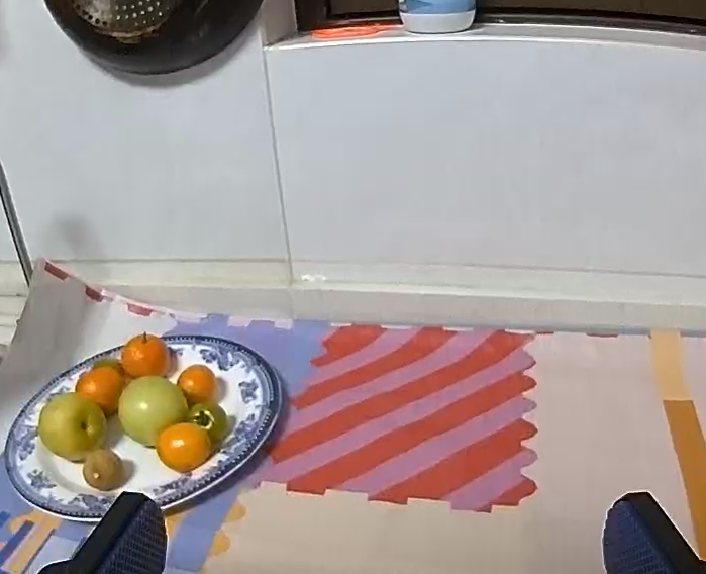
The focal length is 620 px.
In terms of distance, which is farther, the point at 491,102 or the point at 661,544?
the point at 491,102

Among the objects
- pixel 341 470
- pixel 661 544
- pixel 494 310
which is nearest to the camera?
pixel 661 544

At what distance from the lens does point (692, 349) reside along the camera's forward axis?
0.455 m

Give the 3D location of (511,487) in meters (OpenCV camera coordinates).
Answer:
(0.098, 0.124, 0.362)

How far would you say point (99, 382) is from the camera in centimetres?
45.1

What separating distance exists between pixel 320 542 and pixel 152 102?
0.387m

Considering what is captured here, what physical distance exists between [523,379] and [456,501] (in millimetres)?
137

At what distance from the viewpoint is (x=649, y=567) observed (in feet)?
0.283

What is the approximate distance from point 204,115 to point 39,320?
0.765 ft

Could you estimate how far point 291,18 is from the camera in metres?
0.501

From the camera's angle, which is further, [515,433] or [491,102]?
[491,102]

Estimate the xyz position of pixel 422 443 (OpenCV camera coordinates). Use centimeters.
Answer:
(4.7, 10.5, 41.0)

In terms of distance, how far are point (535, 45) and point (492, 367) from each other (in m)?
0.249

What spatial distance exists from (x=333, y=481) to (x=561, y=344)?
8.76 inches

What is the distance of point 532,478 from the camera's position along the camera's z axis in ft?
1.207

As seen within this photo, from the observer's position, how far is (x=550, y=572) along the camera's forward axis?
0.301m

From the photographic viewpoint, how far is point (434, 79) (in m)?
0.447

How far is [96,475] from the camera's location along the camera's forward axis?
1.229 ft

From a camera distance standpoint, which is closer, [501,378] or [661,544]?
[661,544]

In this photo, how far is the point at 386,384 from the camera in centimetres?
47.5

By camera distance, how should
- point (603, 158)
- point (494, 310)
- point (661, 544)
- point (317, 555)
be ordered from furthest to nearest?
point (494, 310) > point (603, 158) > point (317, 555) > point (661, 544)

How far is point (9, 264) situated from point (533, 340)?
57.1 cm

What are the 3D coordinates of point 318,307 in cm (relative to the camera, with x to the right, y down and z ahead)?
(-3.0, 1.8, 54.6)
